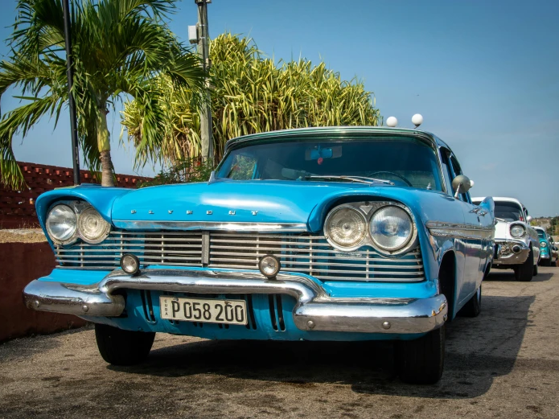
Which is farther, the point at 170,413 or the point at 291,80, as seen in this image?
the point at 291,80

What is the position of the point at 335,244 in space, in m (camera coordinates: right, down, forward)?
(0.26, 0.16, 2.93)

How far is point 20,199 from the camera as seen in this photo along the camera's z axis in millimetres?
11996

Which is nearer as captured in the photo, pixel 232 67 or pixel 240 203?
pixel 240 203

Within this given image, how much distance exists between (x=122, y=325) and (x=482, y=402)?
71.2 inches

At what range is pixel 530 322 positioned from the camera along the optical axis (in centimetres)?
580

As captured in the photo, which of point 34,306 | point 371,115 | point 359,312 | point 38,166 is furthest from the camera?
point 371,115

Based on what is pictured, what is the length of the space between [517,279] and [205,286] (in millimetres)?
9218

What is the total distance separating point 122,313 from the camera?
3.21 m

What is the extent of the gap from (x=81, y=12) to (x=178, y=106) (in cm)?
648

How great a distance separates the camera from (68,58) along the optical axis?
780cm

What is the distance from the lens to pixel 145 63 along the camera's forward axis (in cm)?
854

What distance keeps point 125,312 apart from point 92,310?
170 millimetres

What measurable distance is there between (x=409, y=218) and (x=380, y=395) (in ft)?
2.93

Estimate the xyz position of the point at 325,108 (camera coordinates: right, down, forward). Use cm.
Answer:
(121, -265, 1698)

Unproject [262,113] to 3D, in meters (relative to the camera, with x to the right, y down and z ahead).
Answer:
(-0.40, -2.29, 15.35)

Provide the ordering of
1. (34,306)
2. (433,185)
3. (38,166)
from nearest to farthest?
(34,306) < (433,185) < (38,166)

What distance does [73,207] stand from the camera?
3.48 metres

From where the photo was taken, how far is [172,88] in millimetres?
14773

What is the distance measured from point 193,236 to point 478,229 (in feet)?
7.98

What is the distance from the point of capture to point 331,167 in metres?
3.94

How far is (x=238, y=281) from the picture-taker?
292 cm

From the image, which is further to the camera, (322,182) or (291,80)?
(291,80)
